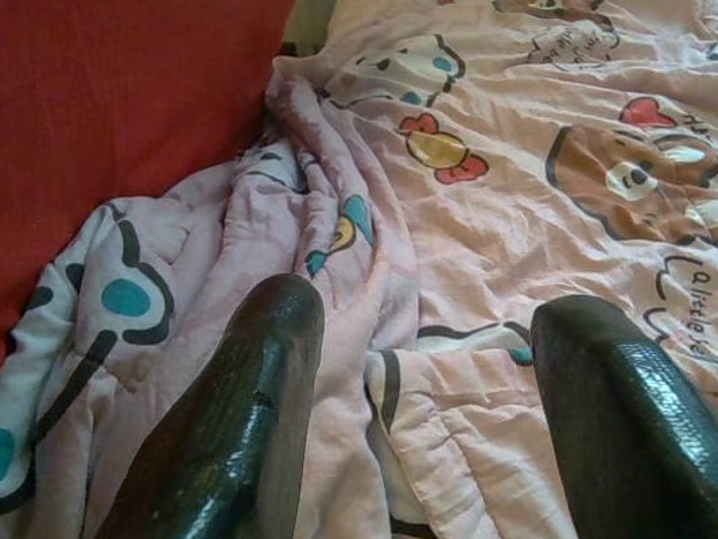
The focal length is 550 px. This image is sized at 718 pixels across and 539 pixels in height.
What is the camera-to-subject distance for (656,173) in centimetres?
59.1

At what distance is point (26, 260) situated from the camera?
309 millimetres

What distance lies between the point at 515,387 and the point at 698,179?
1.244ft

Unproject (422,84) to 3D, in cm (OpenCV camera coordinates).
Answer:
(8.3, -24.1, 71.1)

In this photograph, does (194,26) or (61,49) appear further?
(194,26)

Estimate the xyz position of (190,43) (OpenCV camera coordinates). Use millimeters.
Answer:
(-129, -174, 432)

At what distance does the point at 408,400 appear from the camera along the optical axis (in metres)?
0.348

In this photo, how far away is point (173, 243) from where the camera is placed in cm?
39.9

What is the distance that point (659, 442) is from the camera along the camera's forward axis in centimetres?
5.8

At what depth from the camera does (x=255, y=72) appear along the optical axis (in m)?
0.652

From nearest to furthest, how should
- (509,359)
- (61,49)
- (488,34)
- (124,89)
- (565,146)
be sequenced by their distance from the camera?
1. (61,49)
2. (124,89)
3. (509,359)
4. (565,146)
5. (488,34)

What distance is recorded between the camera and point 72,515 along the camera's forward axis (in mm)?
287

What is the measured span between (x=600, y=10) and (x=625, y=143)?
418mm

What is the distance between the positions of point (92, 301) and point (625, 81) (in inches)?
27.86

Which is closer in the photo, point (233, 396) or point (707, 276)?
point (233, 396)

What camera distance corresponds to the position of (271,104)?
2.338 ft

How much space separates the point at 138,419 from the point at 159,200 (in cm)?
21.5

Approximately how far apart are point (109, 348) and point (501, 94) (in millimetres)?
576

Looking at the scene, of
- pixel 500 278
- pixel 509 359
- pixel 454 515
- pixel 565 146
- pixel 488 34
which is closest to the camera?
pixel 454 515

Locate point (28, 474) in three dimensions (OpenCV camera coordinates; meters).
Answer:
(-0.172, 0.108, 0.292)

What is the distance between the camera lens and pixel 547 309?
0.101 meters

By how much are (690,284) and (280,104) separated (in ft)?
1.638

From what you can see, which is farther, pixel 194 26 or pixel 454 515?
pixel 194 26
